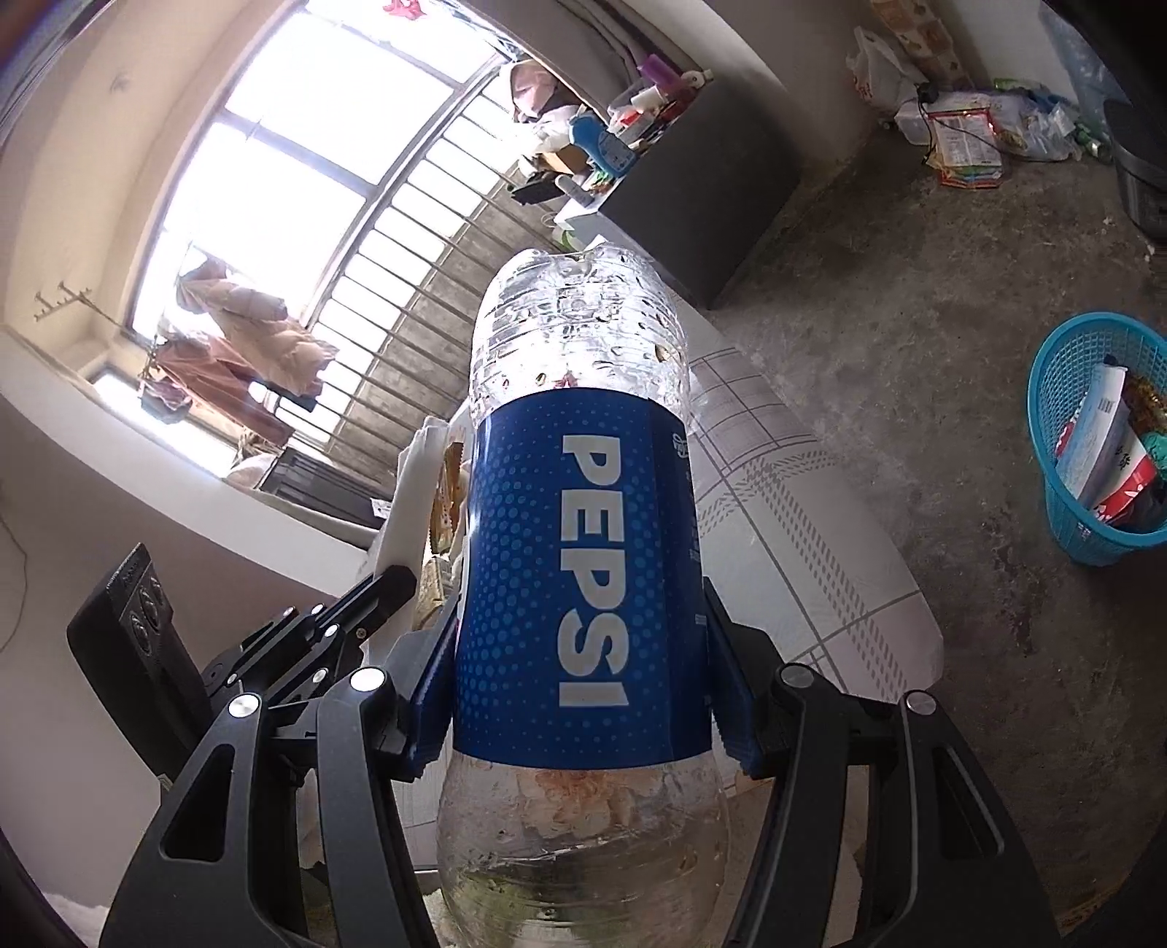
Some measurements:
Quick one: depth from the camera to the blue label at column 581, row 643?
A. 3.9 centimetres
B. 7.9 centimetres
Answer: B
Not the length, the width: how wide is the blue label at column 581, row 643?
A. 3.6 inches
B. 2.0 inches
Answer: B
